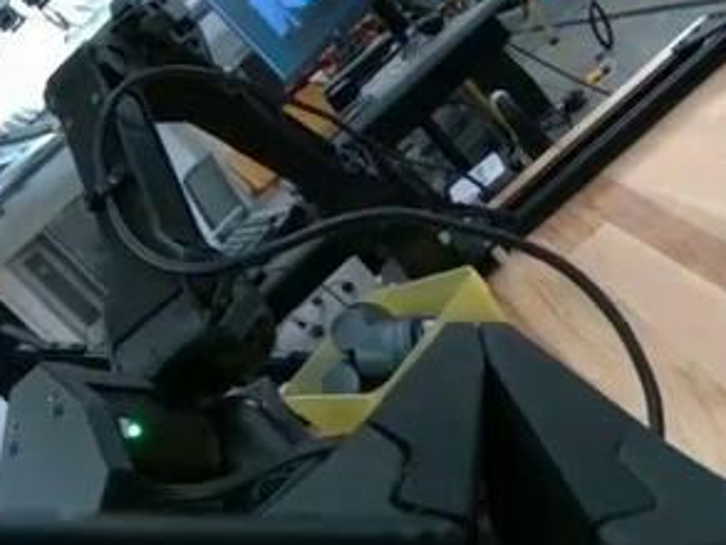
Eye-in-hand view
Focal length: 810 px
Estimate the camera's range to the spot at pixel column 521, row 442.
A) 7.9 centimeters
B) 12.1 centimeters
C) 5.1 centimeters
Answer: A
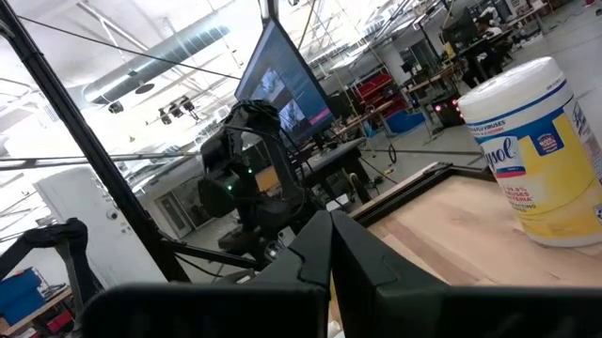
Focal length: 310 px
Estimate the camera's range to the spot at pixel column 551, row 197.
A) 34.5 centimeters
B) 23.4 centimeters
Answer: A
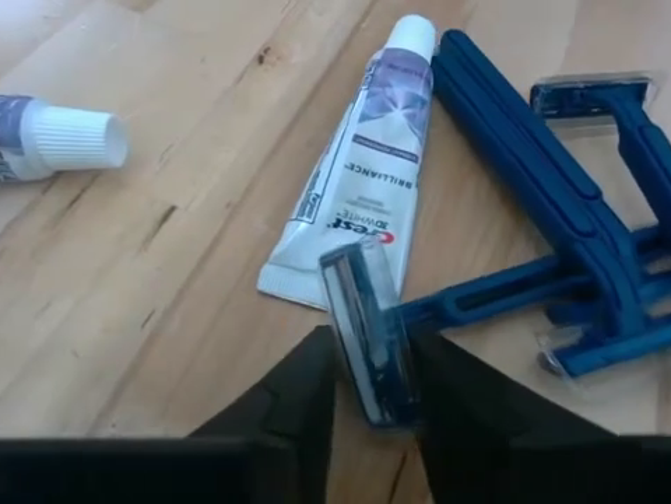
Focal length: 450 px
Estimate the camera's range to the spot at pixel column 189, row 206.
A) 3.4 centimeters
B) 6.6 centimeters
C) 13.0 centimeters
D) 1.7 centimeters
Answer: C
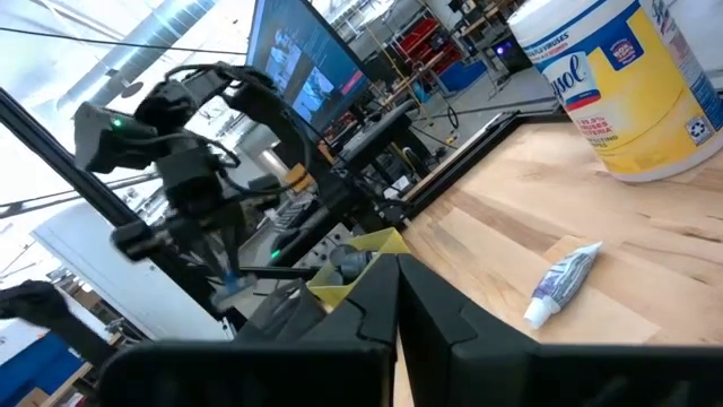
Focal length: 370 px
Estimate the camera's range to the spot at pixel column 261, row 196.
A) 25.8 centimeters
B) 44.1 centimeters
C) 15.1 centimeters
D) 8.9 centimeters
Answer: B
